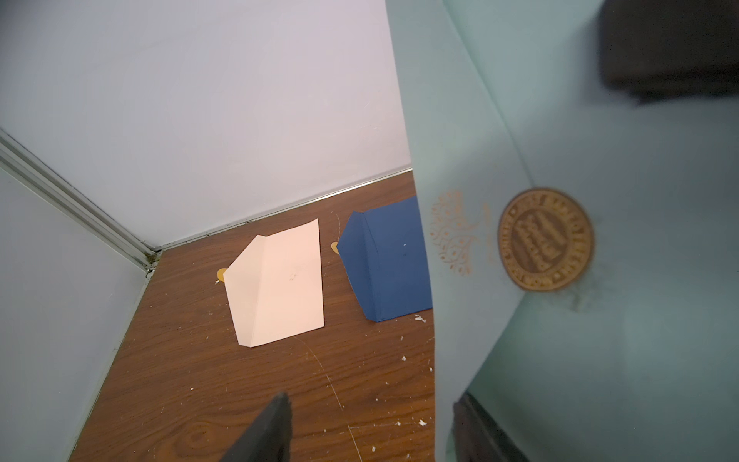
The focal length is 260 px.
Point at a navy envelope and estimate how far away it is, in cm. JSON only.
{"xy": [381, 243], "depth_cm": 42.8}
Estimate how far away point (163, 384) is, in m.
0.368
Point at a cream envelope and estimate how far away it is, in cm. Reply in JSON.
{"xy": [273, 276], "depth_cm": 44.3}
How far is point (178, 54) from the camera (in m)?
0.385
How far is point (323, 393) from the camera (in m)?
0.308
